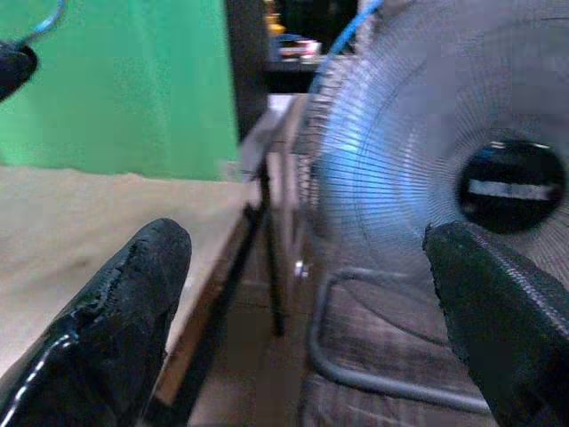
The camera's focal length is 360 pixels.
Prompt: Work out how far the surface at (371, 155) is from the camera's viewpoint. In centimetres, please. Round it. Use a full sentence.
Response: The distance from the camera to the surface at (371, 155) comes out to 36 cm.

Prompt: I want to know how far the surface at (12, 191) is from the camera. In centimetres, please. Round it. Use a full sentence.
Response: From where the picture was taken, the surface at (12, 191) is about 47 cm away.

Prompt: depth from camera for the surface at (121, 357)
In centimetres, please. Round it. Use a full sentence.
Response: From the look of it, the surface at (121, 357) is 7 cm from the camera.

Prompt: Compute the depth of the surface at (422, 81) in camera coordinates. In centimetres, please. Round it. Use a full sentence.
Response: The distance from the camera to the surface at (422, 81) is 33 cm.

